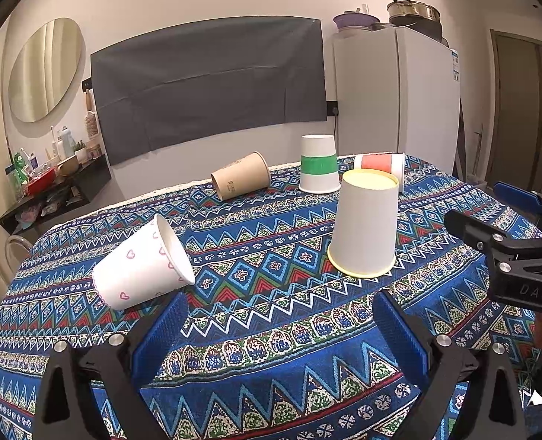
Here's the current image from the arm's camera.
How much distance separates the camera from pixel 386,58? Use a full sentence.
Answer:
Pixel 386,58 sits 68.2 cm from the camera.
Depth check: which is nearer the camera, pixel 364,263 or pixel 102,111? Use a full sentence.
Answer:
Comparing pixel 364,263 and pixel 102,111, the smaller distance from the camera belongs to pixel 364,263.
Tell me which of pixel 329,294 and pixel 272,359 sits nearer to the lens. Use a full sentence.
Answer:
Between pixel 329,294 and pixel 272,359, the one closer to the camera is pixel 272,359.
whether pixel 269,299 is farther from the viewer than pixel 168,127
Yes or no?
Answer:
No.
